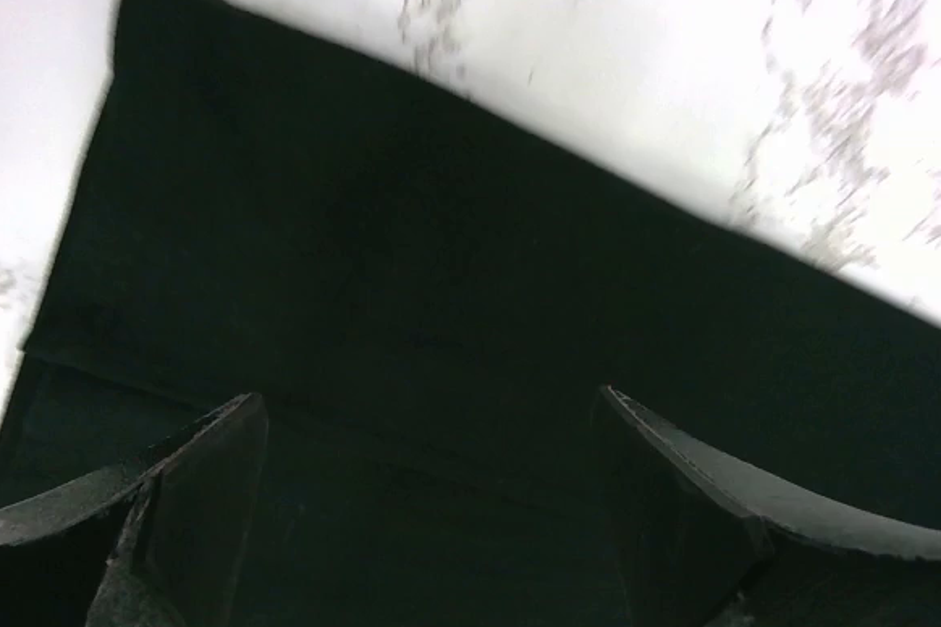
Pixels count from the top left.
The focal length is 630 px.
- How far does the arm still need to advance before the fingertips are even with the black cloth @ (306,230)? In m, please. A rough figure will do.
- 0.08 m
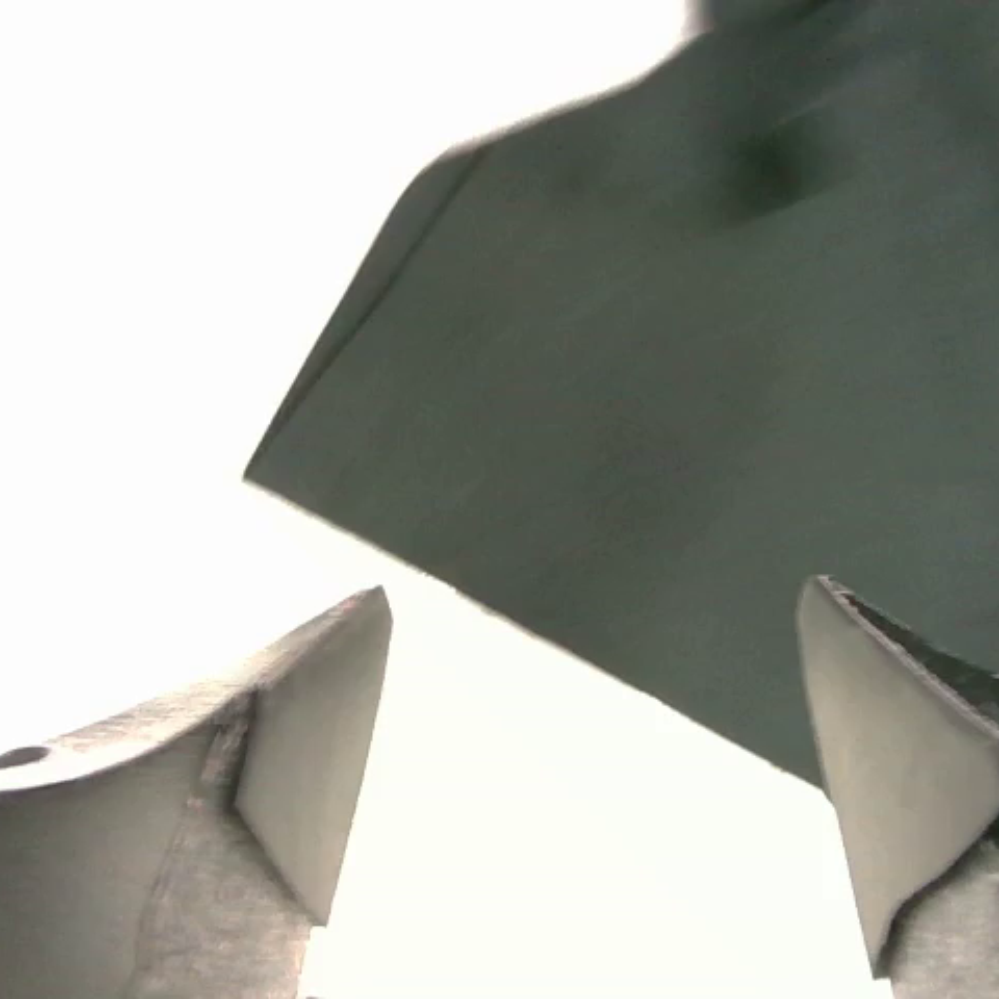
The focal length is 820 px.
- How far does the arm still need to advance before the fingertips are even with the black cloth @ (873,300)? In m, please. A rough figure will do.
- 0.16 m
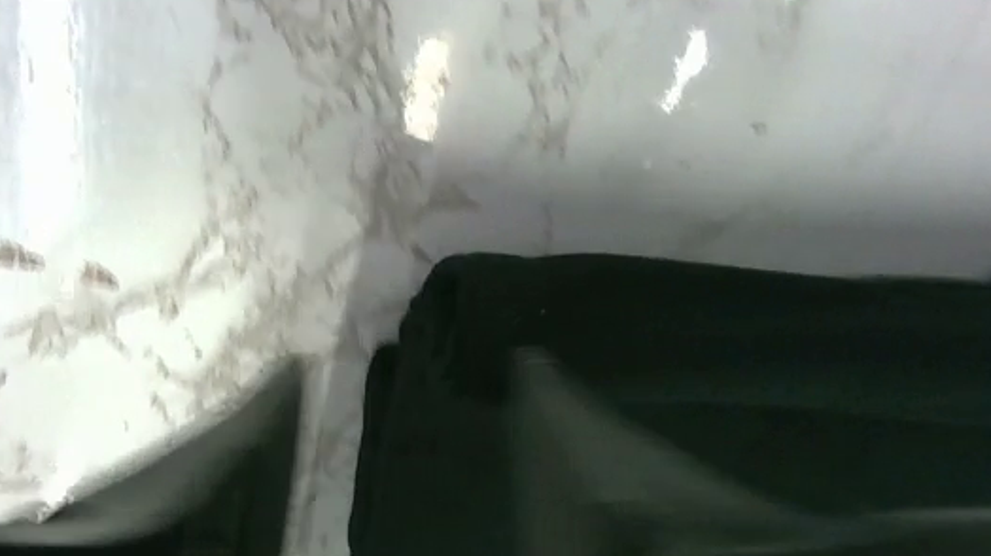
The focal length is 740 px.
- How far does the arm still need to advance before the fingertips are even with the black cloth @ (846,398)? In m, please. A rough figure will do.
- 0.02 m
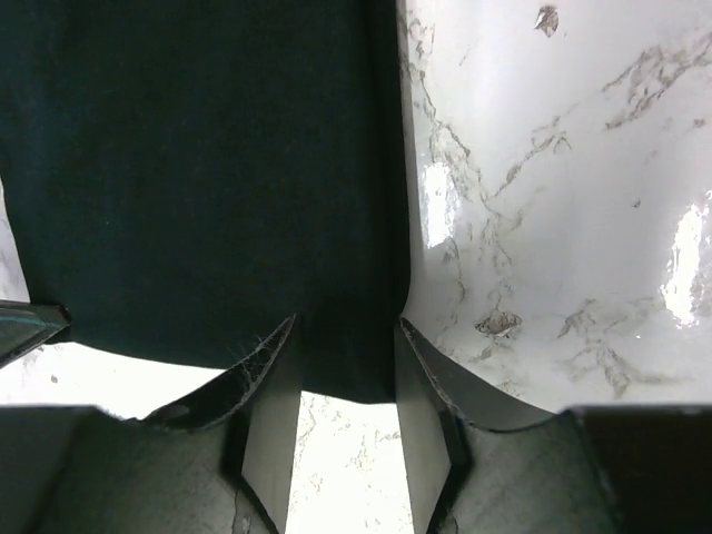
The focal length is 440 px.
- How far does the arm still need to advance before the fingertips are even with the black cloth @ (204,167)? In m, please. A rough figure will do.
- 0.06 m
